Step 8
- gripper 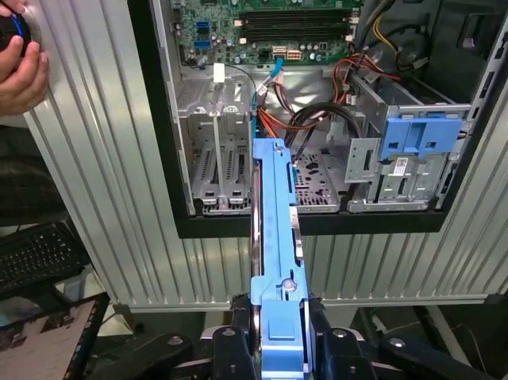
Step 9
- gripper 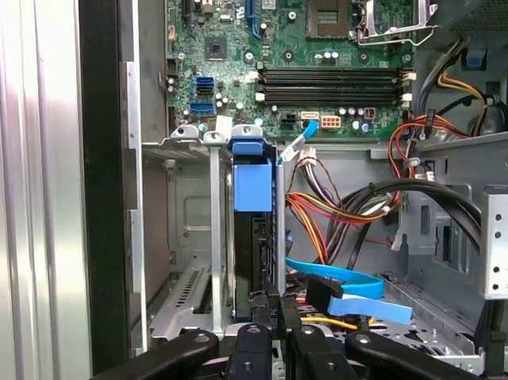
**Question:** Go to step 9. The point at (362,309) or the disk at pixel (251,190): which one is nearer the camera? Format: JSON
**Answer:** {"result": "point at (362,309)"}

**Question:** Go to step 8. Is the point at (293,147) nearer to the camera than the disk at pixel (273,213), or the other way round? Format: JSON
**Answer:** {"result": "disk at pixel (273,213)"}

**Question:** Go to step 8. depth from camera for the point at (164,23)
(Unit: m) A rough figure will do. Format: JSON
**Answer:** {"result_m": 0.28}

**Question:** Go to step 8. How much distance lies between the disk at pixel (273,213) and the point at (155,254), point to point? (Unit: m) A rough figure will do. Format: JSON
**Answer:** {"result_m": 0.58}

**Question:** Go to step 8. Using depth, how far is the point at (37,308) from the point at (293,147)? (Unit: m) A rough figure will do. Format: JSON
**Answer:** {"result_m": 0.93}

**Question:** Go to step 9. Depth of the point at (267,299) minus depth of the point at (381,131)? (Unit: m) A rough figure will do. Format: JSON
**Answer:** {"result_m": -0.16}

